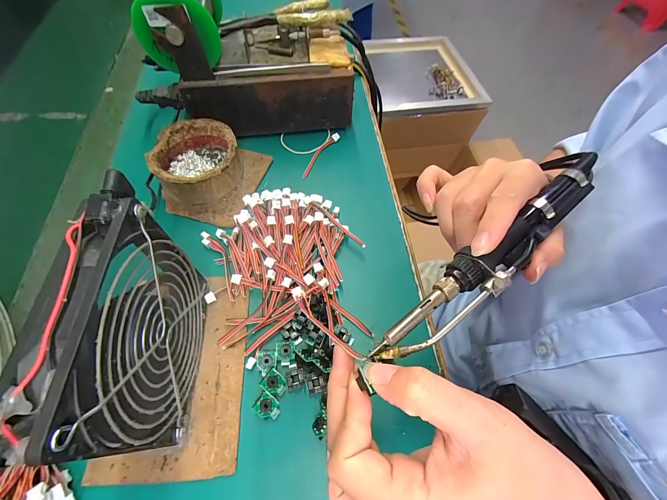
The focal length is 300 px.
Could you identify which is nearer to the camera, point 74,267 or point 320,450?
point 74,267

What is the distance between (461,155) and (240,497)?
1.24 metres

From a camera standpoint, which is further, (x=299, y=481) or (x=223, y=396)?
(x=223, y=396)

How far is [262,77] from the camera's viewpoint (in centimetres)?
30.5

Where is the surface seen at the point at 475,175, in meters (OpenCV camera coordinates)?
(0.100, -0.052, 0.211)

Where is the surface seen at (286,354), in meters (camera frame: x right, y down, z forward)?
(-0.037, 0.081, 0.233)

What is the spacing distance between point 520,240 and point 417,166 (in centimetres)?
105.0

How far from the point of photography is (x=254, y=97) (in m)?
0.32

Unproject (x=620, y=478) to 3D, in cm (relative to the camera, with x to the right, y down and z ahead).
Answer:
(16.5, 13.2, 17.4)

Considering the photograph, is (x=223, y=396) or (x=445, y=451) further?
(x=223, y=396)

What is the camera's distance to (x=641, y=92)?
26.0 cm

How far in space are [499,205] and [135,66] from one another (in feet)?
1.60

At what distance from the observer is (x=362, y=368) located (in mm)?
151

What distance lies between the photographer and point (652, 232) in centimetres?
17.1

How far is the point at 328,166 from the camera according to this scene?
0.36 metres

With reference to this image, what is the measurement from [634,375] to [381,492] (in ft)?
0.51

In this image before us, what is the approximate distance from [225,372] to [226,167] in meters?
0.18

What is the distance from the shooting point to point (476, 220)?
19.2 cm

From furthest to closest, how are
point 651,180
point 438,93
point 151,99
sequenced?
1. point 438,93
2. point 151,99
3. point 651,180

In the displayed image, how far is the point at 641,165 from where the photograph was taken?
0.654ft

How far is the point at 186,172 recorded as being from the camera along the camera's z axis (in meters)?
0.32

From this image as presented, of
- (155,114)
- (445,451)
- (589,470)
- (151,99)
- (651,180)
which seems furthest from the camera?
(155,114)

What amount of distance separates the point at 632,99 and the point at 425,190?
0.22 metres
